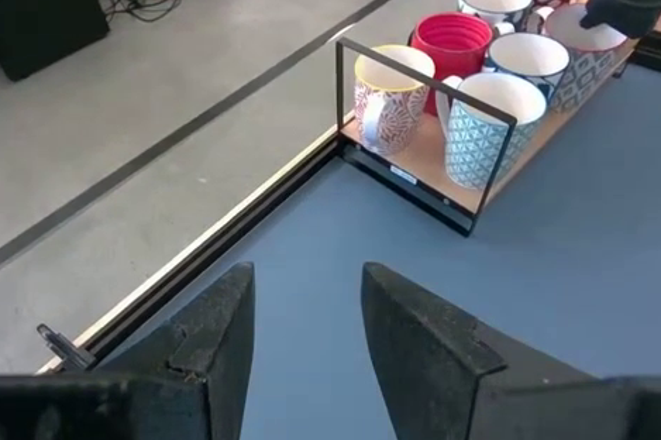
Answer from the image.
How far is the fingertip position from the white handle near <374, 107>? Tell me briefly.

Around 416 mm, I'd say.

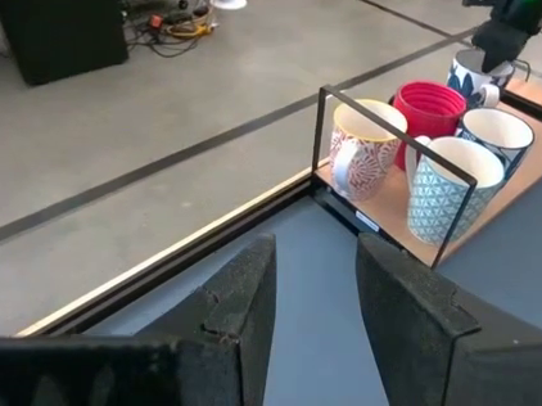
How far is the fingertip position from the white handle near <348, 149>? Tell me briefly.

Around 372 mm, I'd say.

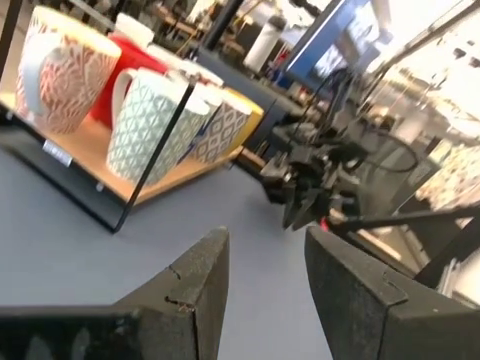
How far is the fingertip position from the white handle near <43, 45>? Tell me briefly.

Around 304 mm, I'd say.

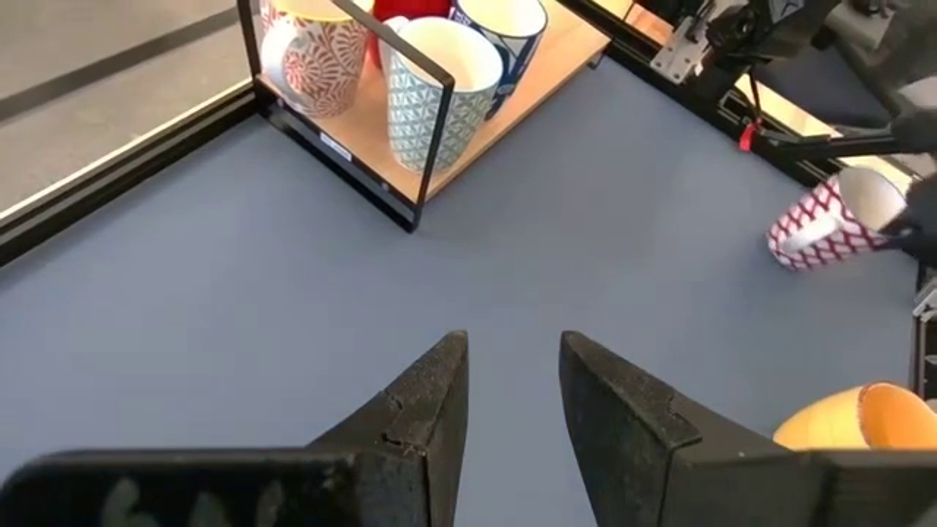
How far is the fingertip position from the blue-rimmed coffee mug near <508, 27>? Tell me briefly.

Around 364 mm, I'd say.

